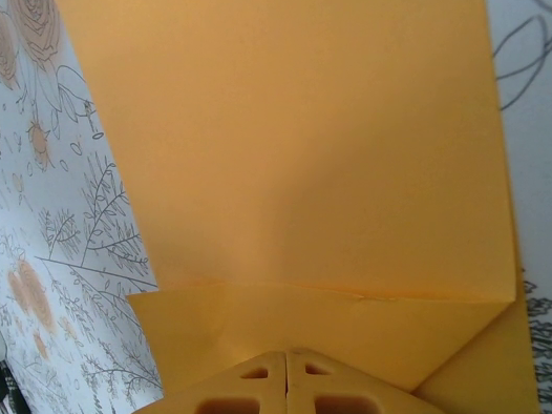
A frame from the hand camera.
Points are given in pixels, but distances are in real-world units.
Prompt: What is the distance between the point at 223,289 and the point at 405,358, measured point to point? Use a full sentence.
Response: The segment joining the point at 223,289 and the point at 405,358 has a length of 4.8 centimeters.

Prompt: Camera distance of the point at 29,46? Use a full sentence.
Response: From where the picture was taken, the point at 29,46 is about 14.0 centimeters away.

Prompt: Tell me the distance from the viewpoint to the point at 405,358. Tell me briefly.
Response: The point at 405,358 sits 6.9 centimeters from the camera.

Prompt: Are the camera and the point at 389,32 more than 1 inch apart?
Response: Yes

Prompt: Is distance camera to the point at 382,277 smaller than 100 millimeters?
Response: Yes

